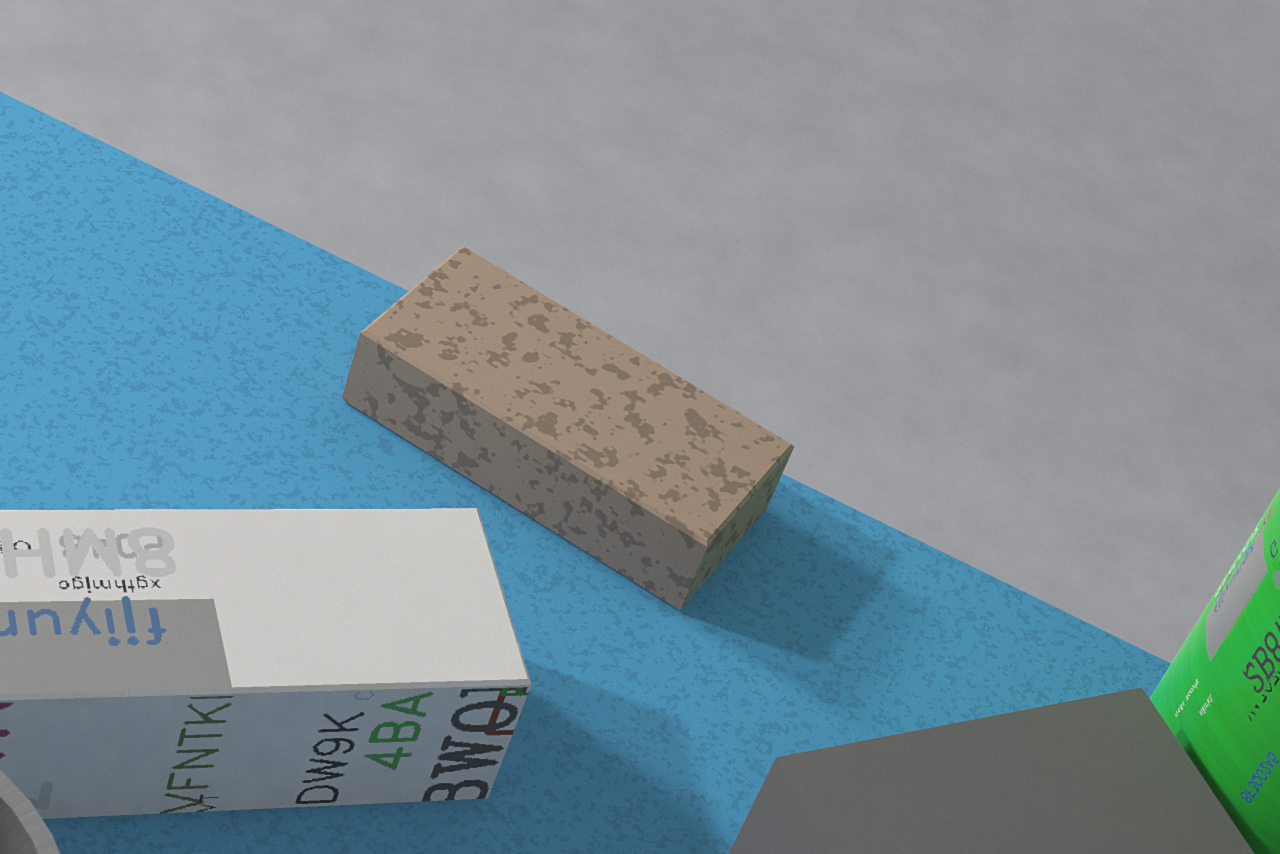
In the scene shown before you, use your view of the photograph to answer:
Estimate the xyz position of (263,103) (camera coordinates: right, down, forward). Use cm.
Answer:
(-28.7, -24.7, 206.9)

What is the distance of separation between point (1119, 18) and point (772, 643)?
6.647ft

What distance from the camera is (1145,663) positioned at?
60.8 centimetres

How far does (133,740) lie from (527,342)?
0.485 ft

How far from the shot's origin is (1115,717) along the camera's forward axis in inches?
20.15

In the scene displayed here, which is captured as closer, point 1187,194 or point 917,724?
point 917,724

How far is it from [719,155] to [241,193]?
411mm

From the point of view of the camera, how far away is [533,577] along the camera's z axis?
57.4 centimetres

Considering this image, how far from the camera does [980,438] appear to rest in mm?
2020

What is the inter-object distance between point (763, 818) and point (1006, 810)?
0.04 m

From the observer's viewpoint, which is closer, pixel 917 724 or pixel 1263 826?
pixel 1263 826

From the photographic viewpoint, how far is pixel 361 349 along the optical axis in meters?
0.58

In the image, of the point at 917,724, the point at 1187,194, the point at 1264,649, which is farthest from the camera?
the point at 1187,194

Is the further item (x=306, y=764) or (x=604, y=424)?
(x=604, y=424)

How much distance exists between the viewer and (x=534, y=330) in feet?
1.96

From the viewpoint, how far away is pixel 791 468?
1937mm

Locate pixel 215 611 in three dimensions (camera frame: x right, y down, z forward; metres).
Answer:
(-0.077, 0.034, 0.494)

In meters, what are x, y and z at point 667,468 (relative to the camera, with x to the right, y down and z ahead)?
(0.006, 0.009, 0.577)

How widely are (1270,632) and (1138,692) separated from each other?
3.2cm

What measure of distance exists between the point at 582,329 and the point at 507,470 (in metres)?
0.04

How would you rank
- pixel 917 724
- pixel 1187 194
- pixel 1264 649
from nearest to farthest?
pixel 1264 649
pixel 917 724
pixel 1187 194

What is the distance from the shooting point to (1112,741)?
1.663 ft

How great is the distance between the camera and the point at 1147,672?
60.6 cm
